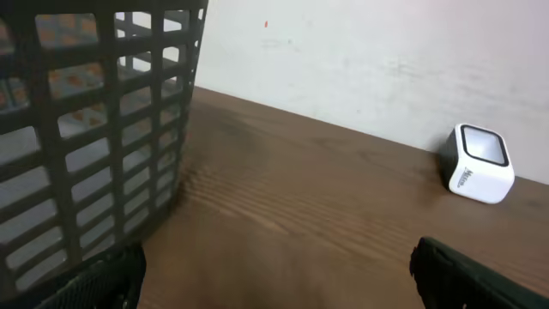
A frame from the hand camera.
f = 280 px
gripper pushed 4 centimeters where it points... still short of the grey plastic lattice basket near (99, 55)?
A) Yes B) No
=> A)
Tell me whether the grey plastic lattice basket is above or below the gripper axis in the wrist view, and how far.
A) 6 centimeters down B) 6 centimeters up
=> B)
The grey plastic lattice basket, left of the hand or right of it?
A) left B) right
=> A)
